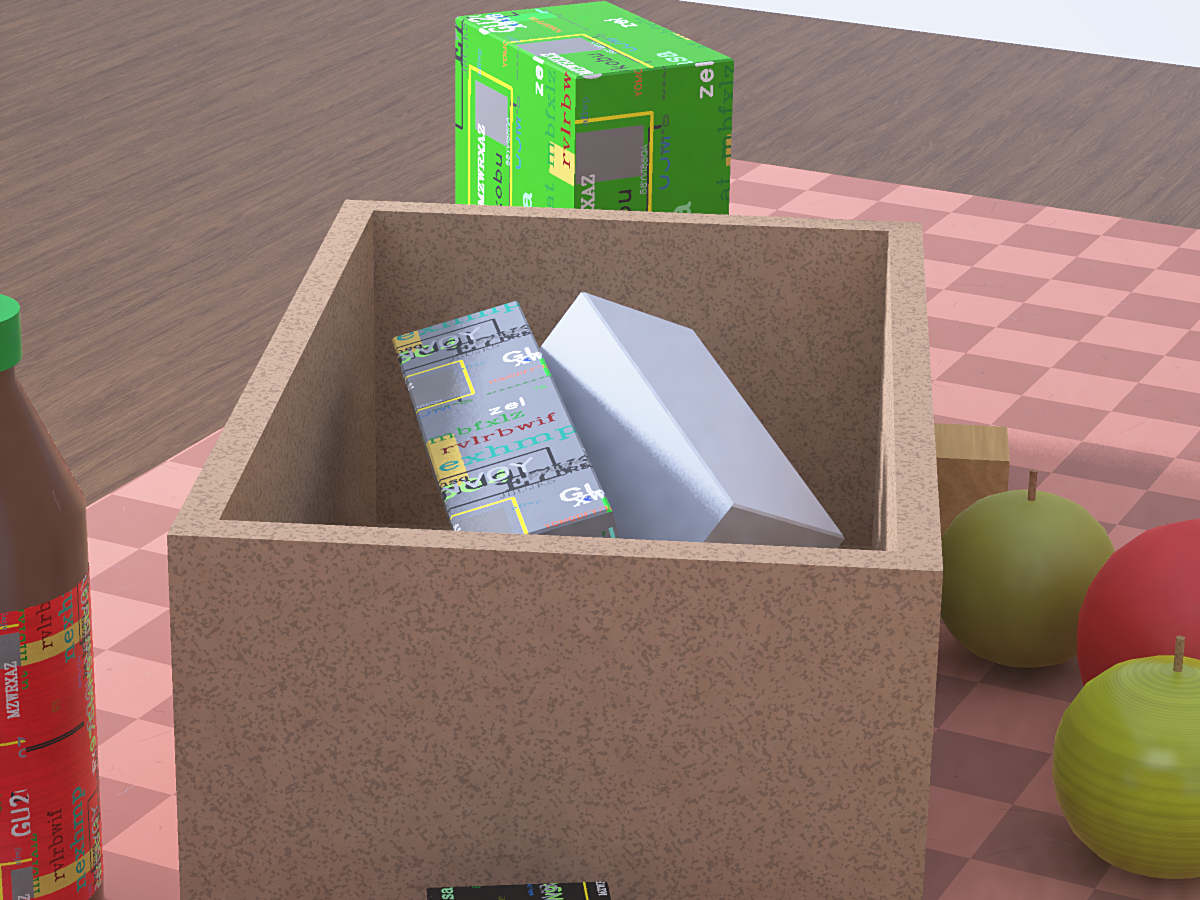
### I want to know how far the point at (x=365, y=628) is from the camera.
About 31.8 inches.

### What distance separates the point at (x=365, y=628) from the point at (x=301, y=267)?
My estimate is 138.0 inches.

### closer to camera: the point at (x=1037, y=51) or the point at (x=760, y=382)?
Should be the point at (x=760, y=382).

